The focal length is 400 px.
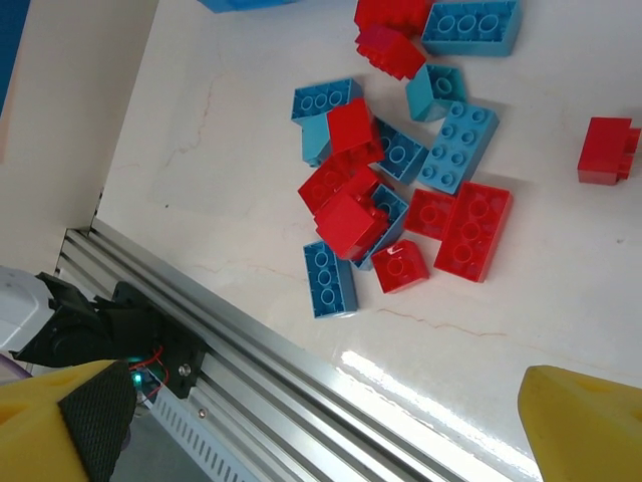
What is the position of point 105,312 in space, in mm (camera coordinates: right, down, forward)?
(-236, 79, 432)

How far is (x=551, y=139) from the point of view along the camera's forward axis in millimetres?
265

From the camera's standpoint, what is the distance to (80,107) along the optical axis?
63.2 cm

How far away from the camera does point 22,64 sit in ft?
1.830

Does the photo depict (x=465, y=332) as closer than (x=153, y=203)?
Yes

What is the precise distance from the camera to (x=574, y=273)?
0.813ft

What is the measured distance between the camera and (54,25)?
22.58 inches

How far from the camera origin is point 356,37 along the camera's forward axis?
13.23 inches

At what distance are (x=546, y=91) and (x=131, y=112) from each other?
1.829 feet

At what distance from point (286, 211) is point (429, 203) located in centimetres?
15.5

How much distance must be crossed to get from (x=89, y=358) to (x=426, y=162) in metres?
0.375

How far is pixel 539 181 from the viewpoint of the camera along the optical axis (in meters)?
0.266

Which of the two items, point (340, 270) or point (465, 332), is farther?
point (340, 270)

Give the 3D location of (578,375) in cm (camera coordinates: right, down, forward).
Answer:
(5.6, 2.9, 8.4)

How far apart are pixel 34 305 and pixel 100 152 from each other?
411 mm

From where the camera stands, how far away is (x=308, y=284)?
36.6 centimetres

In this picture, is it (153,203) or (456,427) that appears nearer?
(456,427)
